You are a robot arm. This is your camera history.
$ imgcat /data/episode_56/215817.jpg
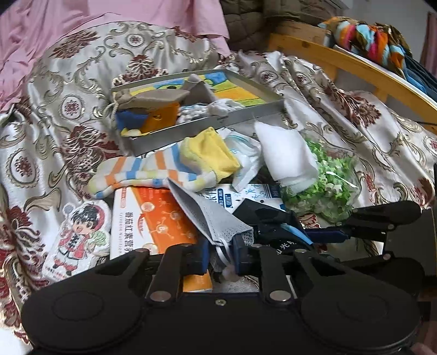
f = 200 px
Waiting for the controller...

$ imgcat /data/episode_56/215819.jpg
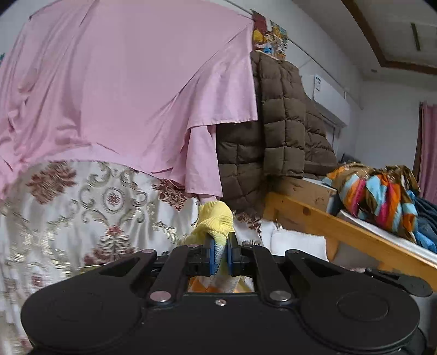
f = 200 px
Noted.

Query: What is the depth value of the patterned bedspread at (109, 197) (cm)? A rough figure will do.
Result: 48
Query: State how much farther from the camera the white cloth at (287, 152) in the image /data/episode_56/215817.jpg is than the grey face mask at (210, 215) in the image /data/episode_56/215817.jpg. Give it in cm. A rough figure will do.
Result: 7
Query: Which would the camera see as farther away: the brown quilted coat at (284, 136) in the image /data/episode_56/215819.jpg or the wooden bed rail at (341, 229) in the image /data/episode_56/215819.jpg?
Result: brown quilted coat
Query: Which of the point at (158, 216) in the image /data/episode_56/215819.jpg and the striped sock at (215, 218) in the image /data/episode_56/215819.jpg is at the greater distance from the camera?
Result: point at (158, 216) in the image /data/episode_56/215819.jpg
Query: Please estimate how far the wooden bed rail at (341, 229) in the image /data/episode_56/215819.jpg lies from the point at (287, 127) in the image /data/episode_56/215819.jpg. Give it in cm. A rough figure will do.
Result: 36
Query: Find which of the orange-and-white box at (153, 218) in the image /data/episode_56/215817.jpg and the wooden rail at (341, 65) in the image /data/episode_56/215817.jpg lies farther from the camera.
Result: wooden rail
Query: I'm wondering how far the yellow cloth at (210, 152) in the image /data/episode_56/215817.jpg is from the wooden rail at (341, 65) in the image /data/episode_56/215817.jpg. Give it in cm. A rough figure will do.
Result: 58
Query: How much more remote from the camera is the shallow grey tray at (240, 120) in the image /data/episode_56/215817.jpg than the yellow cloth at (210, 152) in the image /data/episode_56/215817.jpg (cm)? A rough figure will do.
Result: 15
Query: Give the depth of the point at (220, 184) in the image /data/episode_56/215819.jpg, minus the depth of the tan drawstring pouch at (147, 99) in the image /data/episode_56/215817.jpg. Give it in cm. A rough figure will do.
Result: 46
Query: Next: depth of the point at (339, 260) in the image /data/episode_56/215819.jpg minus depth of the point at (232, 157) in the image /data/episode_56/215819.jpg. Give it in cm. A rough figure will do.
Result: -25
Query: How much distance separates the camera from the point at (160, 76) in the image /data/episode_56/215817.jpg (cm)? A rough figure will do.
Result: 47
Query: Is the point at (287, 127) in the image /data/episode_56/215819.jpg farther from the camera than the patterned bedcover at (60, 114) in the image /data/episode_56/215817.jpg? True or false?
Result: true
